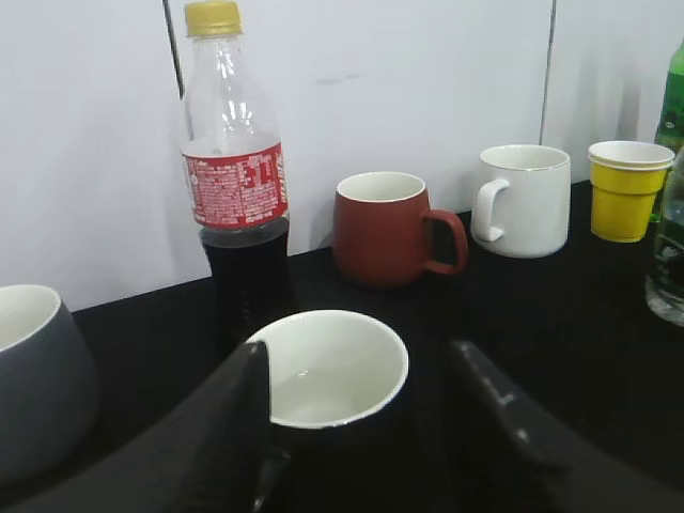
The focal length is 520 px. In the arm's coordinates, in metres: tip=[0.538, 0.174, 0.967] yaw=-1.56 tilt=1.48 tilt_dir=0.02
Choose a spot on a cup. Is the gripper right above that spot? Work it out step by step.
Cup: pixel (363, 450)
Spot straight below the gripper: below the picture
Error right in the picture ≈ 0.003 m
Error up in the picture ≈ 0.058 m
Picture right, in the arm's axes = (cos(yaw), sin(yaw)) = (cos(-1.56), sin(-1.56)) = (0.011, -1.000)
Picture up, in the arm's axes = (-sin(yaw), cos(yaw)) = (1.000, 0.011)
Move = error right × picture right + error up × picture up = 0.003 × (0.011, -1.000) + 0.058 × (1.000, 0.011) = (0.058, -0.002) m
Goal = tip + move = (0.538, 0.174) + (0.058, -0.002) = (0.596, 0.172) m
Length of the move = √(0.058² + (-0.002)²) = 0.058 m
Lined up (within 0.02 m)? 0.058 ≥ 0.02, so no
